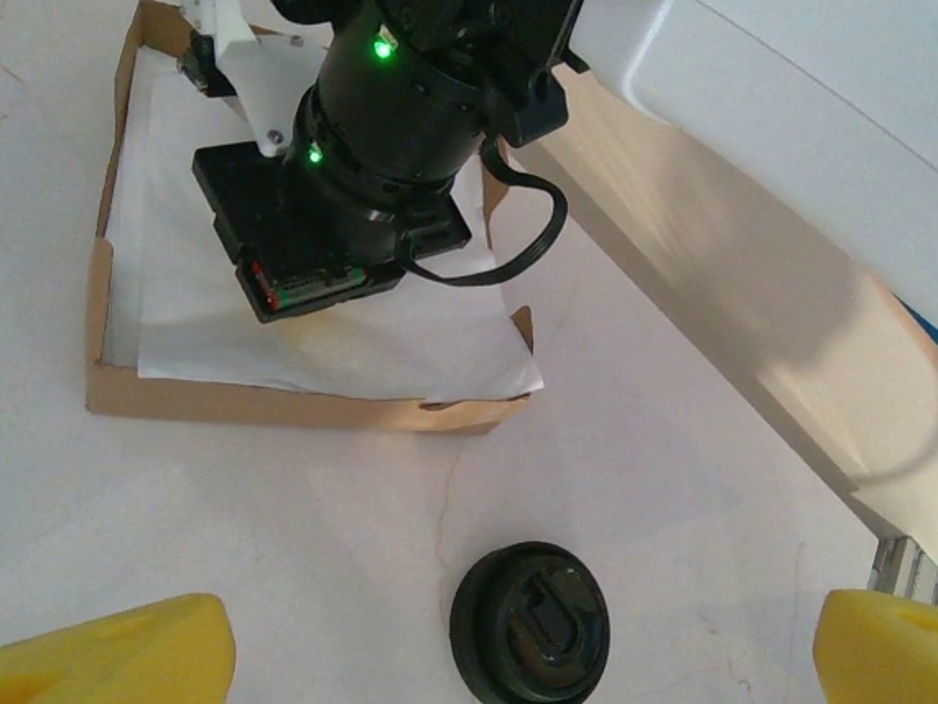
Q: Would turning the camera right swing it away from or toward the shallow brown cardboard tray located at (119, 392)?
1: away from
2: toward
A: 1
Q: Suppose the left side of the image were blacked out. Would the part of the shallow brown cardboard tray located at (119, 392) be hidden?
1: no
2: yes
A: 2
